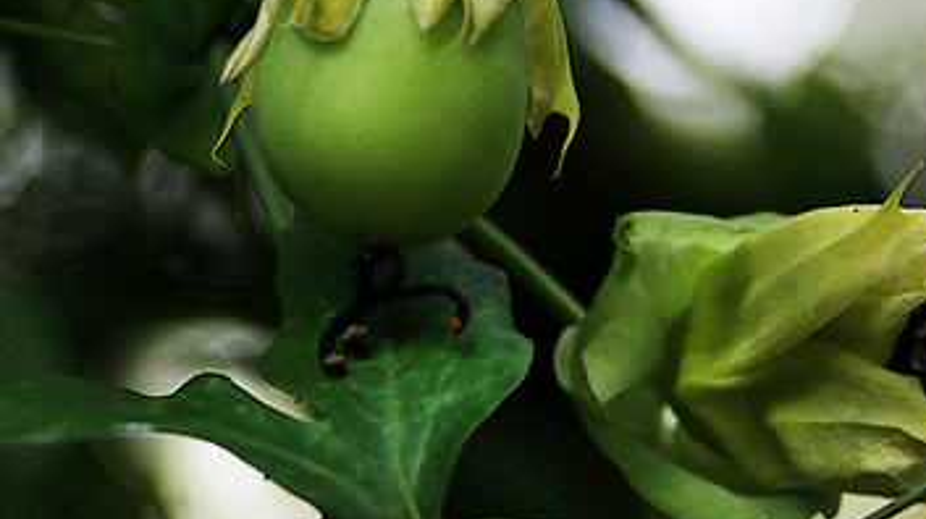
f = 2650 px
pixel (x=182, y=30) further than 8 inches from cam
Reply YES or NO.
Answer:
YES
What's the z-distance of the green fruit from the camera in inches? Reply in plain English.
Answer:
11.7 inches, roughly.
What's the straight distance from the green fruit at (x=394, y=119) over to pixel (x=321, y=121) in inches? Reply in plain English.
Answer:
Approximately 0.3 inches.
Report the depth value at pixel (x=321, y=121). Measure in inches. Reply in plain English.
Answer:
It's roughly 11.7 inches from the lens.
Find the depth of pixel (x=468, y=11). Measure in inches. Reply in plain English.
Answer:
Its depth is about 11.8 inches.
